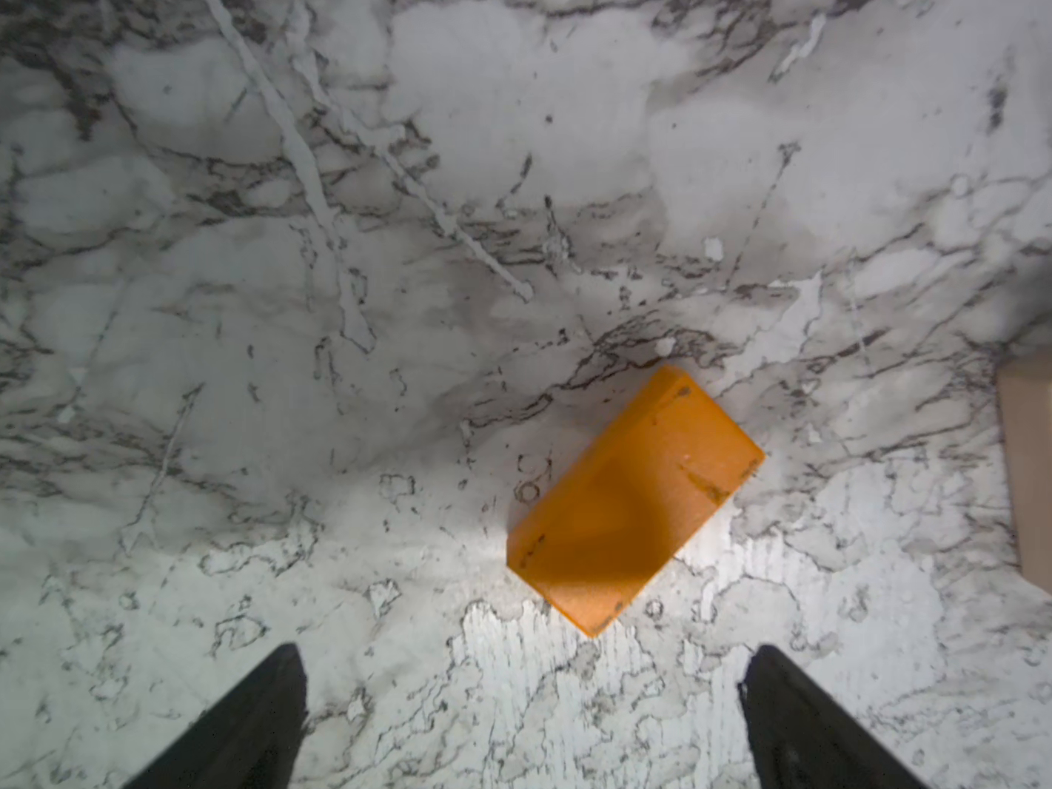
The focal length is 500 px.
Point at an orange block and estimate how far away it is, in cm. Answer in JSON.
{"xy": [673, 457], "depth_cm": 11.2}
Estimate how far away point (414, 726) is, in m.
0.138
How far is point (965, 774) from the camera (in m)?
0.150
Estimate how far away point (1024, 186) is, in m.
0.117
